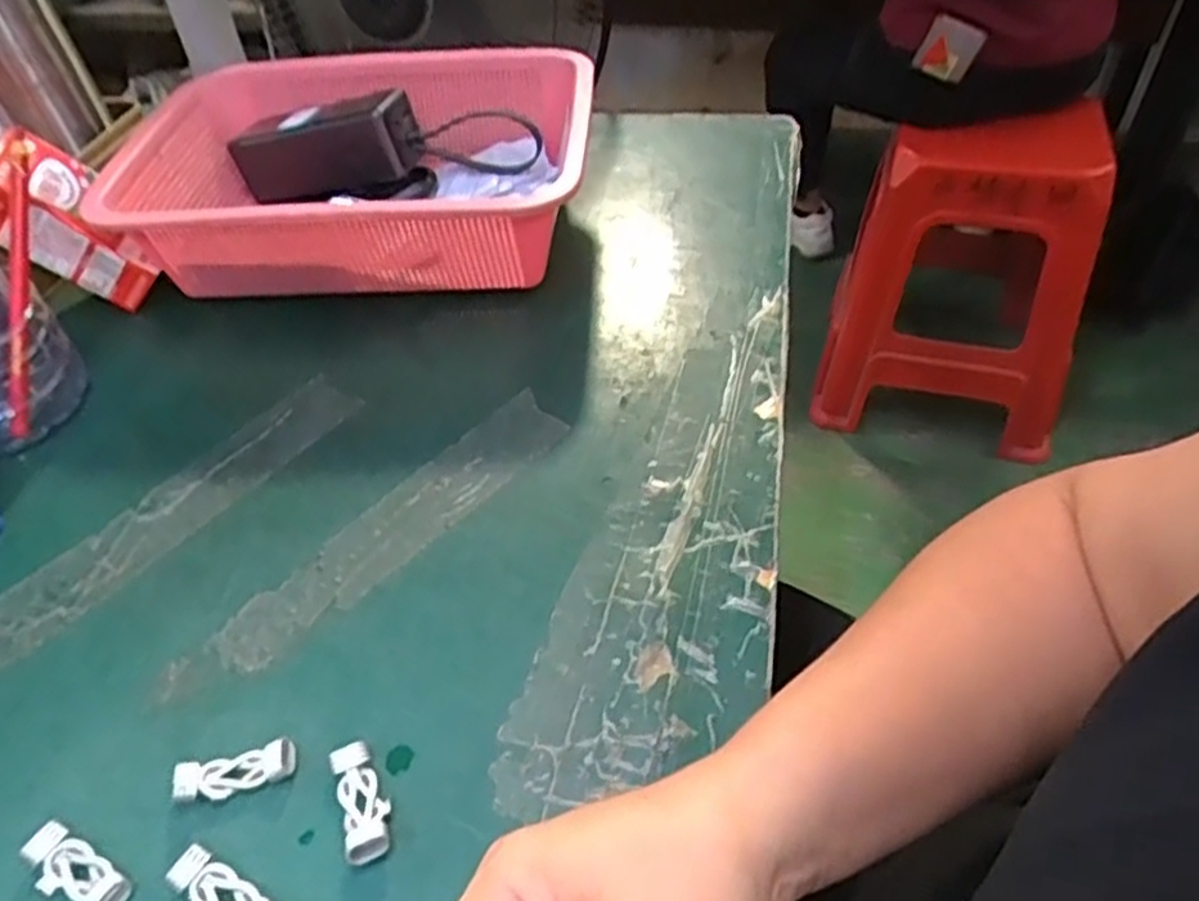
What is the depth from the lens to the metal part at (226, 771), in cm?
32.6
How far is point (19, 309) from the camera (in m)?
0.448
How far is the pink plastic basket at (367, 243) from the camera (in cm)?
57.3
